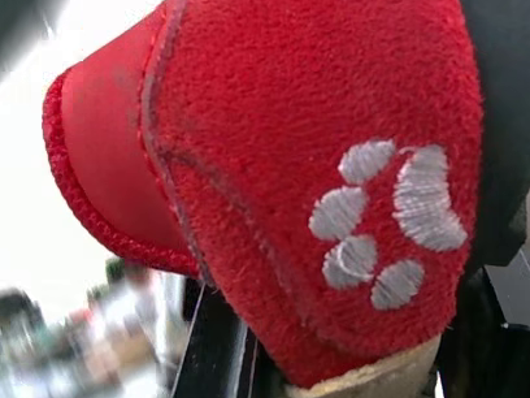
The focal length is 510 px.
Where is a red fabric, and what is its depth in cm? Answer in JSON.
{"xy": [320, 42], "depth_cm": 5.3}
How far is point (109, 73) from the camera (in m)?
0.06
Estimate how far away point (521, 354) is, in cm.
6.2
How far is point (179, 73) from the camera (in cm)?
5.5
